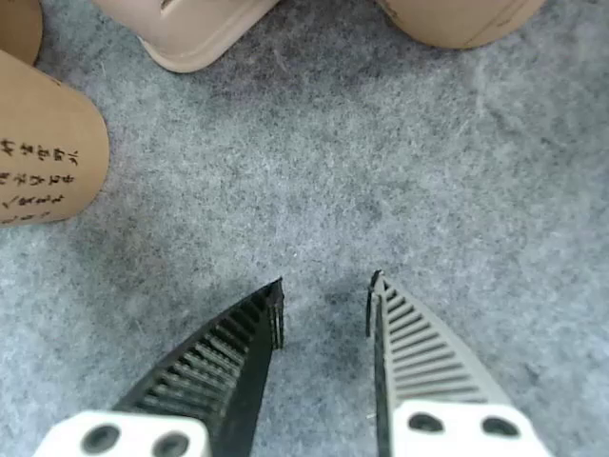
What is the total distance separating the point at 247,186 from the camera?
165 millimetres

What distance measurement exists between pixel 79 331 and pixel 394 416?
15.5cm

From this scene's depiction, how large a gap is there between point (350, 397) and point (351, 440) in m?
0.015

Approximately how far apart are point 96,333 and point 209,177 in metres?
0.082

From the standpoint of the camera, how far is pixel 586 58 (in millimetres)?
136

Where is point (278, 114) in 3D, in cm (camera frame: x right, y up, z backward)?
(-1.0, 4.3, -16.1)

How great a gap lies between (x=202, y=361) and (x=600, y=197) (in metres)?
0.129

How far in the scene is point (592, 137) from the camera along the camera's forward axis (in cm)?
13.6

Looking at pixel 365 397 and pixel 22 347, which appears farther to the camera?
pixel 22 347

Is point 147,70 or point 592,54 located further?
point 147,70

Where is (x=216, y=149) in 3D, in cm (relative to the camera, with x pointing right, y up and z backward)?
(-3.4, 3.1, -16.7)

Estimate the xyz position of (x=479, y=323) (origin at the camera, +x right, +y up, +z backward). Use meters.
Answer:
(0.059, -0.032, -0.146)

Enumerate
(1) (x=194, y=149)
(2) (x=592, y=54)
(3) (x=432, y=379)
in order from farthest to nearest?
1. (1) (x=194, y=149)
2. (2) (x=592, y=54)
3. (3) (x=432, y=379)

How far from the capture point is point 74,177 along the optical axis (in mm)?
162

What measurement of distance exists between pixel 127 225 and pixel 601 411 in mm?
182

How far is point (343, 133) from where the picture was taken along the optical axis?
0.511 feet

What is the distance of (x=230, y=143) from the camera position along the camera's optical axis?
16.6cm

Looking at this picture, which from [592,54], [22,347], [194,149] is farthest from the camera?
[22,347]

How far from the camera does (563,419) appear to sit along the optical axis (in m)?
0.139

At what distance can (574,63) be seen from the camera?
0.137m

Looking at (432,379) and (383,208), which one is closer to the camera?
(432,379)

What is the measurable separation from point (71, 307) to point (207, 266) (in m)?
0.066

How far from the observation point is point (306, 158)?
159mm
